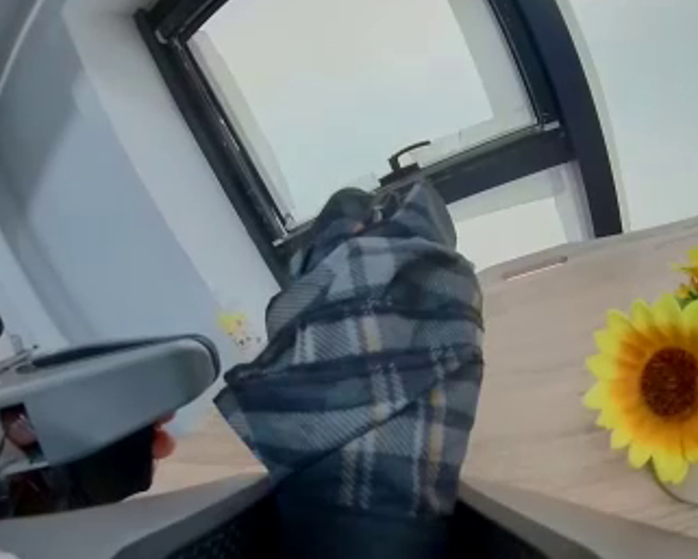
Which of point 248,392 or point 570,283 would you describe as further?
point 570,283

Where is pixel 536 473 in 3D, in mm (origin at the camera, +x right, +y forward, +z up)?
(157, 223, -161)

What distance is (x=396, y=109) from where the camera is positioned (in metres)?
0.810

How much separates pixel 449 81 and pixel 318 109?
351 mm

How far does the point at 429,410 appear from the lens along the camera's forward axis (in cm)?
8.1

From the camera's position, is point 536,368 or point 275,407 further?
point 536,368

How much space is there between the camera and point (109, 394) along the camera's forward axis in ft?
0.327

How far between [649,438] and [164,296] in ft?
3.236

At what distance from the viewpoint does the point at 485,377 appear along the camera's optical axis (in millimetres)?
359

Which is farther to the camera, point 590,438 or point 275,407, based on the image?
point 590,438

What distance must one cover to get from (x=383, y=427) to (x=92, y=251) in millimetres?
1142

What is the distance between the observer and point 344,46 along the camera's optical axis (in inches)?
30.24

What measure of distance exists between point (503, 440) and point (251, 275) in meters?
0.808

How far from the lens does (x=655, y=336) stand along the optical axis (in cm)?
12.8

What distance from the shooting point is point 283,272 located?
101.5 centimetres

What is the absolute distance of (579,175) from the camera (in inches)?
25.57

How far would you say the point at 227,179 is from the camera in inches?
36.34

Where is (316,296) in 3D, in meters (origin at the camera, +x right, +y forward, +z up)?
(-0.009, 0.093, -0.005)

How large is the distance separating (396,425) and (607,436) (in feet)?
0.867

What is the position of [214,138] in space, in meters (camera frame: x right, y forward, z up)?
(-0.395, 0.903, 0.419)

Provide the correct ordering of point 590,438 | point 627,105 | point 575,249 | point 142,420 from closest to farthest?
point 142,420 → point 590,438 → point 575,249 → point 627,105

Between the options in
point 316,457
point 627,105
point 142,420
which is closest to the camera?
point 316,457

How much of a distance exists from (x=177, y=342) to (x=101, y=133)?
865 millimetres
